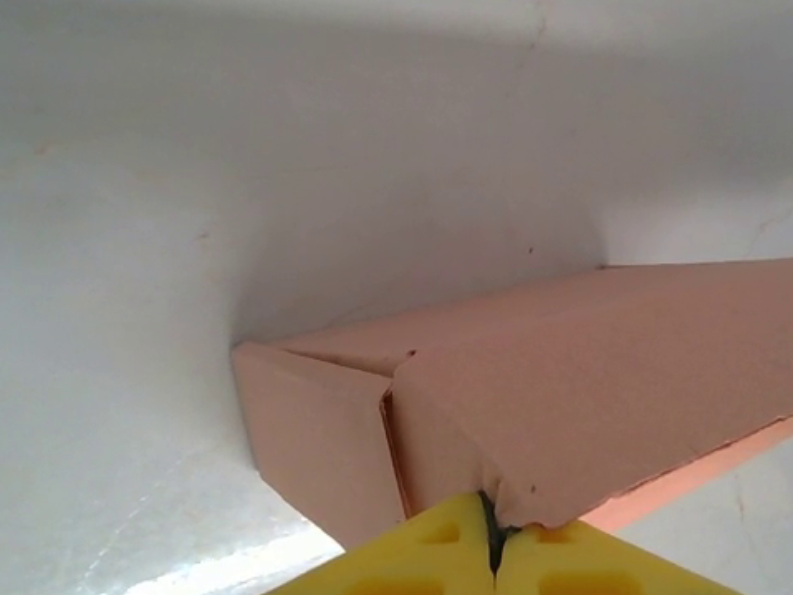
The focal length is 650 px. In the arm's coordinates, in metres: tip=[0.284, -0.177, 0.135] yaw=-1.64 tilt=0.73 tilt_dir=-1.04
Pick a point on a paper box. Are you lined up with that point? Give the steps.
Paper box: pixel (596, 393)
Spot straight below the gripper: (402, 481)
Gap right in the image ≈ 0.024 m
Gap up in the image ≈ 0.017 m
Image right, in the arm's axes = (cos(yaw), sin(yaw)) = (cos(-1.64), sin(-1.64)) = (-0.069, -0.998)
Image up, in the arm's axes = (-sin(yaw), cos(yaw)) = (0.998, -0.069)
Move = gap right · image right + gap up · image up = 0.024 · (-0.069, -0.998) + 0.017 · (0.998, -0.069) = (0.015, -0.025) m
New position = tip + move = (0.284, -0.177) + (0.015, -0.025) = (0.299, -0.202) m
Length of the move = √(0.015² + (-0.025)²) = 0.029 m
Lined up (within 0.02 m)? 0.029 ≥ 0.02, so no
